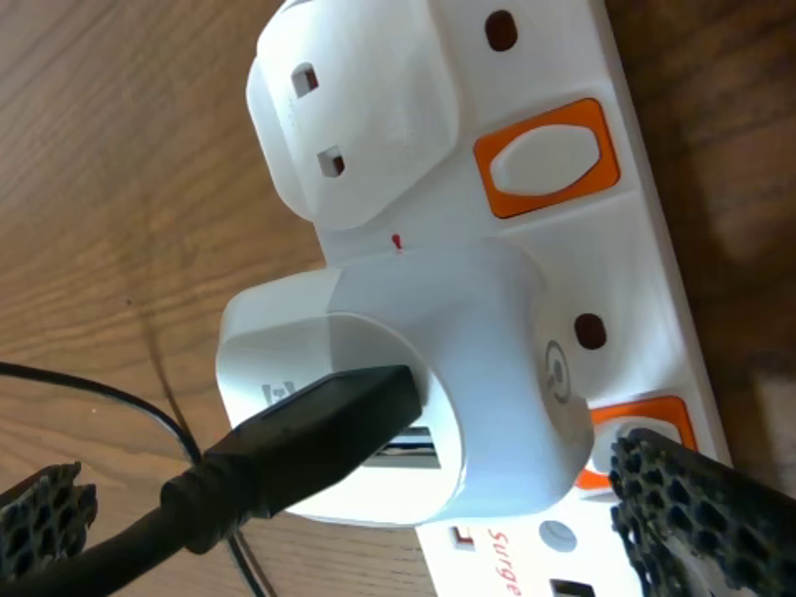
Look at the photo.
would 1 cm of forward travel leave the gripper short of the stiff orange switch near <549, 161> Yes
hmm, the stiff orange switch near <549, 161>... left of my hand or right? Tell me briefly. It's right for the stiff orange switch near <549, 161>.
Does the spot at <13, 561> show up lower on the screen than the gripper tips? Yes.
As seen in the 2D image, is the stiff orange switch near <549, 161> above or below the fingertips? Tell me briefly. In the 2D image, the stiff orange switch near <549, 161> is above the fingertips.
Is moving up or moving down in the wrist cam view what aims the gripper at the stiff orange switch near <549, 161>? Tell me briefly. Up from the camera's view.
